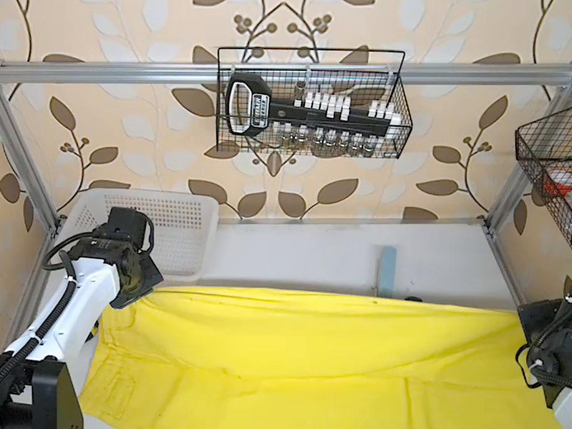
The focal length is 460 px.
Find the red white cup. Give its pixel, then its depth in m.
(560, 182), 0.823 m
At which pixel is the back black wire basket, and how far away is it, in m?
(346, 101), 0.829 m
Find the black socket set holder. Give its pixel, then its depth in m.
(251, 106), 0.862 m
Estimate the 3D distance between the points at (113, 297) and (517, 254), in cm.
106.0
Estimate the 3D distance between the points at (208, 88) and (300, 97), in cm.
23.9
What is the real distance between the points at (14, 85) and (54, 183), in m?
0.262
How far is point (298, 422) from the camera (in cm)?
88.9
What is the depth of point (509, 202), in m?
1.193
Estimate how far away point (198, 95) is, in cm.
98.6
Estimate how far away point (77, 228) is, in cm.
111.3
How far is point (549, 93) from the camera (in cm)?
98.9
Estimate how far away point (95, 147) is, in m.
1.092
